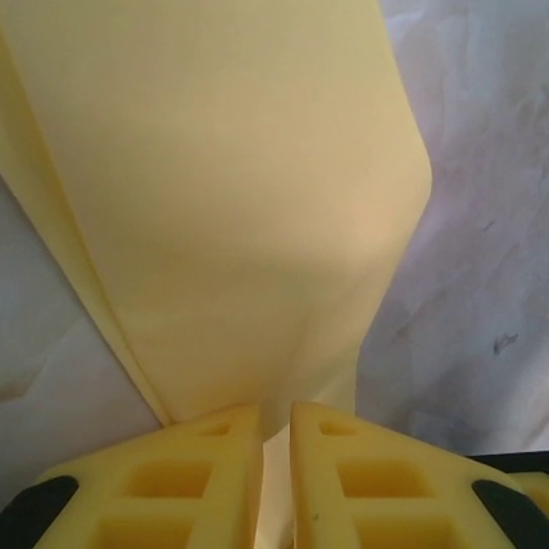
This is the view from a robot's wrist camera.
how far in front of the tool tip is the yellow paper at column 197, row 69, along the approach
[m]
-> 0.005 m
Calculate the tool-frame translation, excluding approach, that aligns the gripper with the yellow paper at column 197, row 69.
A) 0.011 m to the left, then 0.061 m down
B) 0.011 m to the left, then 0.061 m up
-> B)
